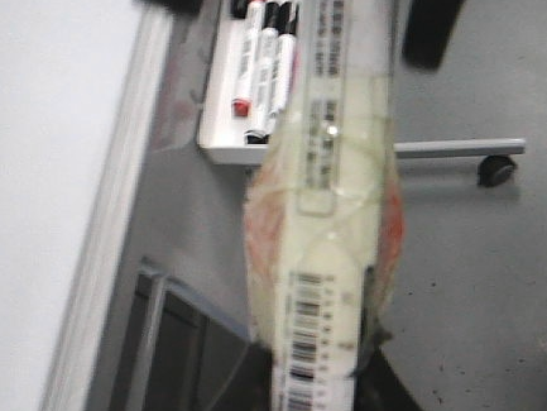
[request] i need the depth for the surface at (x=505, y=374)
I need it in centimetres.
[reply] 98.6 centimetres
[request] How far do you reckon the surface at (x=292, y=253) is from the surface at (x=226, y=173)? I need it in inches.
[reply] 17.3 inches
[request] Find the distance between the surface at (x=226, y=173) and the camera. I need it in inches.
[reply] 20.7 inches
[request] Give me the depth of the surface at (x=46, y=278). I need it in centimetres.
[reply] 28.0 centimetres
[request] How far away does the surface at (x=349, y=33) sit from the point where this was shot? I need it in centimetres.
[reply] 8.9 centimetres
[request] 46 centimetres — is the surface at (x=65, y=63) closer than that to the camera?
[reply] Yes
